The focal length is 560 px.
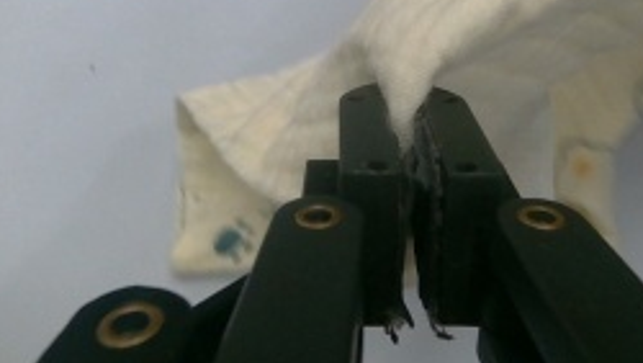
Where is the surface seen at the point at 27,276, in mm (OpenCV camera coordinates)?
(-115, 37, 229)

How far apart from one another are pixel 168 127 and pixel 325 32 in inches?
3.31

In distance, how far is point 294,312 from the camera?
0.203 feet

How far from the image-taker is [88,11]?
271 mm

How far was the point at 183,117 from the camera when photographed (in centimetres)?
24.2

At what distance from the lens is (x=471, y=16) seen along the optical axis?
0.347ft

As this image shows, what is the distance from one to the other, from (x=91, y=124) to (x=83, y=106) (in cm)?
1.0

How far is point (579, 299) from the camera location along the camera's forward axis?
61 millimetres

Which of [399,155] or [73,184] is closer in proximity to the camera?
[399,155]

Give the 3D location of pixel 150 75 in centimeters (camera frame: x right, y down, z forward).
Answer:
(-7.8, -4.9, 25.8)

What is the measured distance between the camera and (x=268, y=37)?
263mm

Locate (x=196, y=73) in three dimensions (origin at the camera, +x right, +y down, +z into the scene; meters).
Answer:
(-0.057, -0.050, 0.258)

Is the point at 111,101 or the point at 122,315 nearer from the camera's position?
the point at 122,315

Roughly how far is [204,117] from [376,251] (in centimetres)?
15.9

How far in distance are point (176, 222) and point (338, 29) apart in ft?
0.377

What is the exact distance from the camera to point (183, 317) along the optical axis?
0.064 metres

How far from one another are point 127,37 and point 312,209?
218 millimetres

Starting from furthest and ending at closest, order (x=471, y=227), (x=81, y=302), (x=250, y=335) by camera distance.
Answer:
(x=81, y=302)
(x=471, y=227)
(x=250, y=335)

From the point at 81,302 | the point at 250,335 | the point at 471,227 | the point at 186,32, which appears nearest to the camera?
the point at 250,335

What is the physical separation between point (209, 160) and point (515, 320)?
177 millimetres

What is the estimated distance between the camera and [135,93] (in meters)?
0.256

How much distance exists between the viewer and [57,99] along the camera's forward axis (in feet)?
0.840

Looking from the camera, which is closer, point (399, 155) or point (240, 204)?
point (399, 155)
